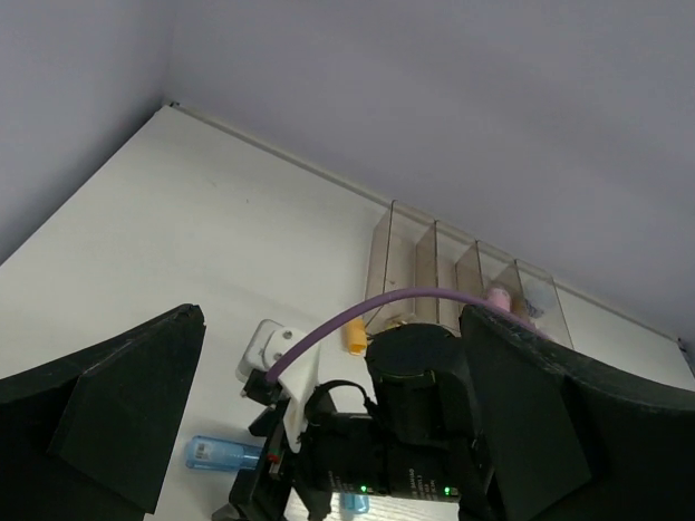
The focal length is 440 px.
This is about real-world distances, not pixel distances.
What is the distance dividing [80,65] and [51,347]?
0.297 m

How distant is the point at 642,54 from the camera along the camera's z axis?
0.604m

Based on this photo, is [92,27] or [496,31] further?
[496,31]

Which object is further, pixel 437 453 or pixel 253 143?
pixel 253 143

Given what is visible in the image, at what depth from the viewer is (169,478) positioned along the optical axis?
36.4cm

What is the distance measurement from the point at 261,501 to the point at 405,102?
0.601m

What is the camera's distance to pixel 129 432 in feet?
0.329

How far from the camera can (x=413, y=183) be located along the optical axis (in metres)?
0.787

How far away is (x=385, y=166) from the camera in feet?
2.534

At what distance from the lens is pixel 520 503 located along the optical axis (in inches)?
4.01

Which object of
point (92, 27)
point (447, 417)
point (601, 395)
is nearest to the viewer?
point (601, 395)

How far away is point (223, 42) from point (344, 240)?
1.166ft

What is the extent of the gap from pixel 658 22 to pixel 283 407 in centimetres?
67.9

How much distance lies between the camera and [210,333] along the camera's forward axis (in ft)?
1.536

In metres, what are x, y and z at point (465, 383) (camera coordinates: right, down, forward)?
(0.065, 0.067, 0.238)

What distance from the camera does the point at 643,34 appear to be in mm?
587

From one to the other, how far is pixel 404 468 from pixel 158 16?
2.075 ft

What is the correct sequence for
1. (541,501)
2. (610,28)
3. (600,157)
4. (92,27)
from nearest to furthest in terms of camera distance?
(541,501) < (92,27) < (610,28) < (600,157)

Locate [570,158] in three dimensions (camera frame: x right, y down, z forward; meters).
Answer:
(0.369, -0.168, 0.719)

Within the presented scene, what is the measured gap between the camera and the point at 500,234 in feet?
2.746

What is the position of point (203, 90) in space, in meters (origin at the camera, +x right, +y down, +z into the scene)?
(-0.238, -0.281, 0.723)

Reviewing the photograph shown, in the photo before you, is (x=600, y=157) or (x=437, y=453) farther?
(x=600, y=157)

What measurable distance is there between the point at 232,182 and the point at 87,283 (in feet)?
0.851
